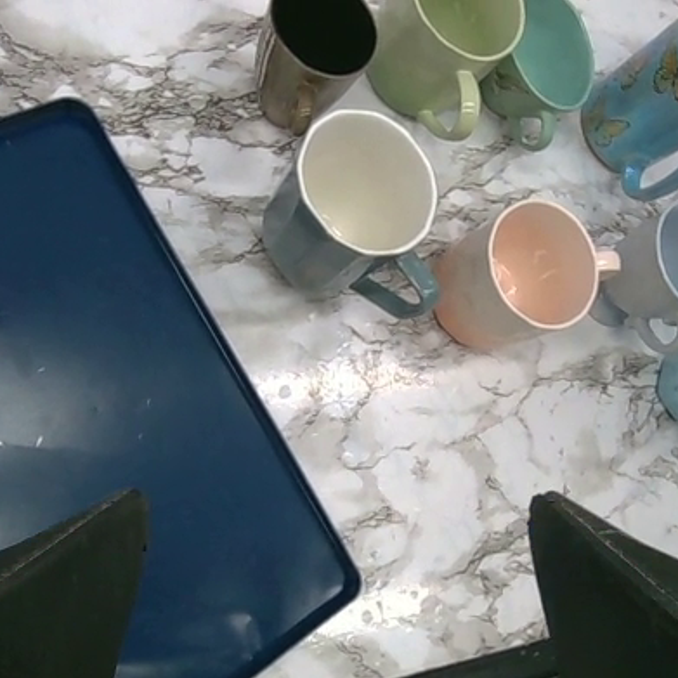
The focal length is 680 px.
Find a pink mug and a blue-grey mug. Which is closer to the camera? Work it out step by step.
Pink mug: at (521, 276), depth ≈ 49.9 cm
Blue-grey mug: at (351, 210), depth ≈ 40.5 cm
Comparison: 40.5 < 49.9
Closer to the camera: blue-grey mug
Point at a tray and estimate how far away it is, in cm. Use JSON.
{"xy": [19, 361], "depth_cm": 39.4}
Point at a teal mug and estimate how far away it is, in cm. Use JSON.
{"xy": [543, 80], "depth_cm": 52.9}
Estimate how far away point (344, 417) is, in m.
0.471
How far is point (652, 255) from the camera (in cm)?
47.7
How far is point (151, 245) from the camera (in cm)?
43.0
